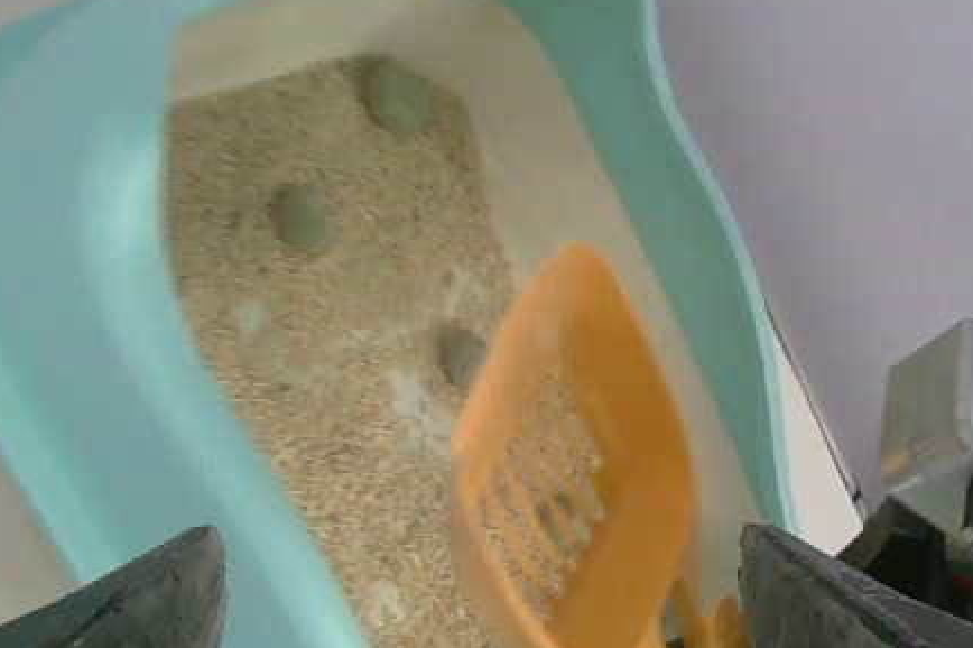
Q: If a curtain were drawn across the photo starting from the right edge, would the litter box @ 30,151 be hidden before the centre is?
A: no
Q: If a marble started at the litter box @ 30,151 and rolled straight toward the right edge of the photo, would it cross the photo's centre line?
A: yes
